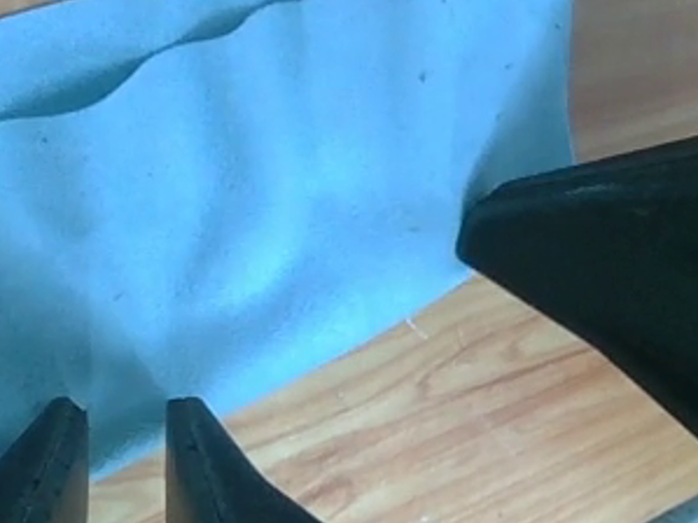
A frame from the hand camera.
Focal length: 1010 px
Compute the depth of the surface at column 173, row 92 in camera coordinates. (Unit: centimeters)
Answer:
13.6 cm
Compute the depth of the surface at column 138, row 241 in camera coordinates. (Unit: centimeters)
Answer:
14.1 cm
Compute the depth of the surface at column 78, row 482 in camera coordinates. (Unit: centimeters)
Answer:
12.9 cm
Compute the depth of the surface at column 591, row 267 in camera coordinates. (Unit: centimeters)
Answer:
17.0 cm
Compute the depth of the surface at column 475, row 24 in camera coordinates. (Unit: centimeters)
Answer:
17.1 cm
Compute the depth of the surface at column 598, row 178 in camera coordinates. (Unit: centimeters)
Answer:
16.9 cm
